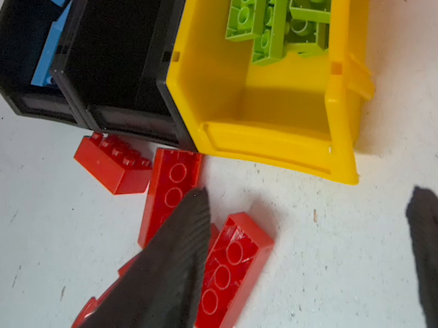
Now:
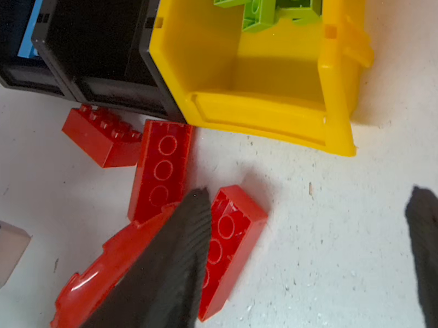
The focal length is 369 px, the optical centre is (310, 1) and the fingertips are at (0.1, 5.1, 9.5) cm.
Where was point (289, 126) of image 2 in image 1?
[296, 155]
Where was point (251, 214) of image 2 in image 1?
[258, 240]
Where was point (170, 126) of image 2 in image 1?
[180, 153]
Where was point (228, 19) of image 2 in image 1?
[239, 53]
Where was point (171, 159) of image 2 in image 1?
[181, 186]
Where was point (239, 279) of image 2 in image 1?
[246, 305]
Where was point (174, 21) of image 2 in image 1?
[189, 55]
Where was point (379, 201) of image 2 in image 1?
[381, 227]
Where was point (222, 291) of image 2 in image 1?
[230, 317]
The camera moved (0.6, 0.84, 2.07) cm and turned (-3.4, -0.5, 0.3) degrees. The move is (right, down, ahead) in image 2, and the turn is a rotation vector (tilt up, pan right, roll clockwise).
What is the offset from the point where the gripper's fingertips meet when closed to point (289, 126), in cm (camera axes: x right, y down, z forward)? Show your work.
In image 1: (296, 155)
Lens distortion: small
Without the rotation = (296, 155) rotated by (3.4, 0.5, -0.3) degrees = (300, 130)
Disparity in x = 300 − 289 = 11 px
Pixels from centre = 300 − 310 = -10 px
Depth = (focal length × move right − pixels from centre × move ahead) ÷ disparity = (369 × 0.6 − (-10) × 2.07) ÷ 11 = (221.4 − (-20.7)) ÷ 11 = 242.1 ÷ 11 = 22.0 cm
Right of the camera ≈ -1.2 cm
Down from the camera ≈ 7.0 cm
From the fingertips = (right, down, depth) − fingertips = (-1.2, 7.0, 22.0) − (0.1, 5.1, 9.5) = (-1.3, 1.9, 12.5) cm
Between the fingers? no
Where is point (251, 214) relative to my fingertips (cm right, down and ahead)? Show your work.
In image 1: (258, 240)
Lens distortion: small
Without the rotation = (258, 240) rotated by (3.4, 0.5, -0.3) degrees = (264, 210)
Disparity in x = 264 − 251 = 13 px
Pixels from centre = 264 − 310 = -46 px
Depth = (focal length × move right − pixels from centre × move ahead) ÷ disparity = (369 × 0.6 − (-46) × 2.07) ÷ 13 = (221.4 − (-95.22)) ÷ 13 = 316.62 ÷ 13 = 24.4 cm
Right of the camera ≈ -3.9 cm
Down from the camera ≈ 13.2 cm
From the fingertips = (right, down, depth) − fingertips = (-3.9, 13.2, 24.4) − (0.1, 5.1, 9.5) = (-4.0, 8.1, 14.9) cm
Between the fingers? no
